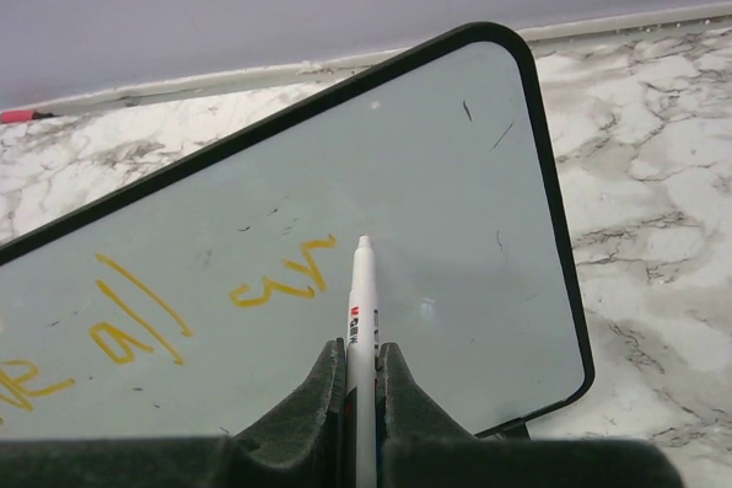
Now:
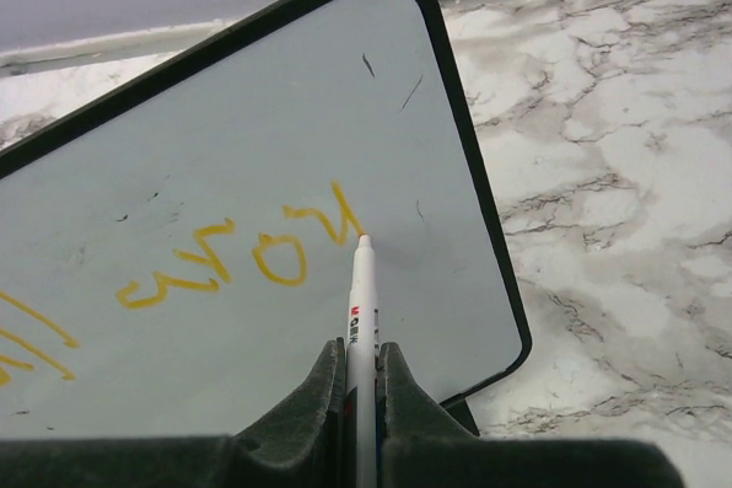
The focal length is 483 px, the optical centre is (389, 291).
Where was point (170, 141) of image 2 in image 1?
[295, 164]
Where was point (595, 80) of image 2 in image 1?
[662, 123]
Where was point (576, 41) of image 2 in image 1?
[645, 86]
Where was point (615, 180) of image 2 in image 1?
[681, 218]
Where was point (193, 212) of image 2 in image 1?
[305, 224]
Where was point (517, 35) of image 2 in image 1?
[587, 79]
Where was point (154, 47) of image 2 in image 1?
[248, 84]
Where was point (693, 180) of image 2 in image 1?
out of view
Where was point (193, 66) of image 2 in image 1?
[321, 104]
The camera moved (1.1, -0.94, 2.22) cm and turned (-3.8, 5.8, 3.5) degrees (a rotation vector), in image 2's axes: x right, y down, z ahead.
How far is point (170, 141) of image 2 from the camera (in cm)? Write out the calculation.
Match in image 1: (295, 164)
Lens distortion: small
Corrected for the turn = (295, 164) rotated by (3.8, -5.8, -3.5) degrees = (232, 133)
Parallax in x = 232 - 170 = 62 px
Pixels from centre = 232 - 389 = -157 px
Depth = (focal length * move right - pixels from centre * move ahead) / parallax = (483 * 1.1 - (-157) * 2.22) / 62 = (531.3 - (-348.54)) / 62 = 879.84 / 62 = 14.2 cm
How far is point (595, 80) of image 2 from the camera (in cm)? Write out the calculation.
Match in image 1: (662, 123)
Lens distortion: small
Corrected for the turn = (662, 123) rotated by (3.8, -5.8, -3.5) degrees = (596, 81)
Parallax in x = 596 - 595 = 1 px, too small to triangulate
Depth by eye ~ 35.5 cm
